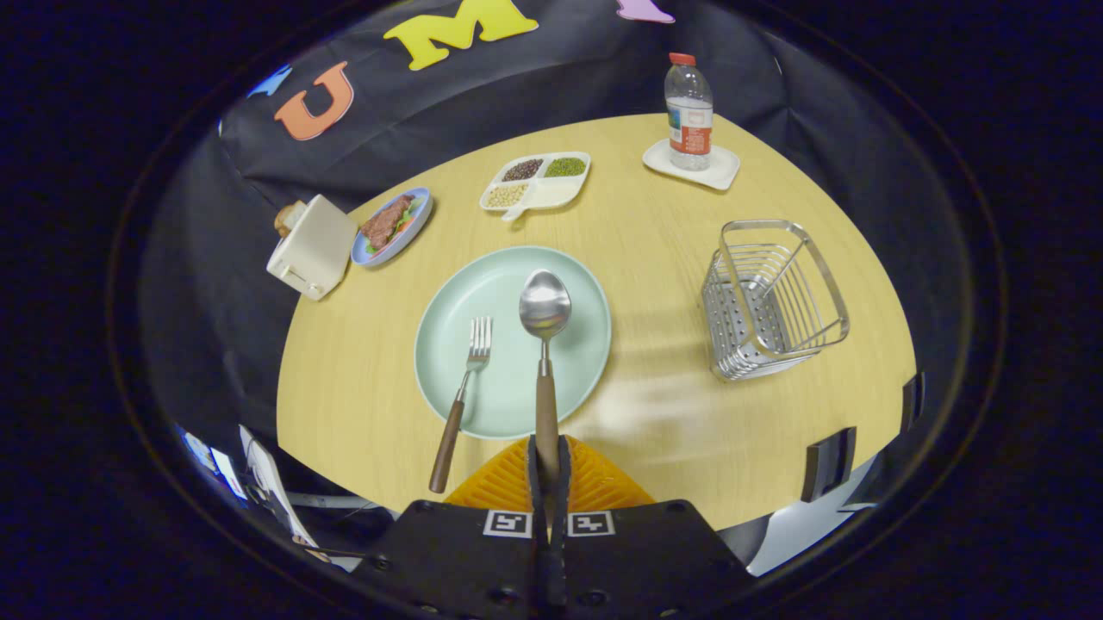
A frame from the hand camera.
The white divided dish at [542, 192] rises 0.018 metres from the tabletop.
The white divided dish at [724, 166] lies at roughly 0.305 metres from the camera.
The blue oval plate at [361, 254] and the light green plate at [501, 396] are 0.435 metres apart.
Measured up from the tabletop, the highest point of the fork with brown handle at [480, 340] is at 0.061 metres.
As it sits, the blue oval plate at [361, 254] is 0.035 metres tall.
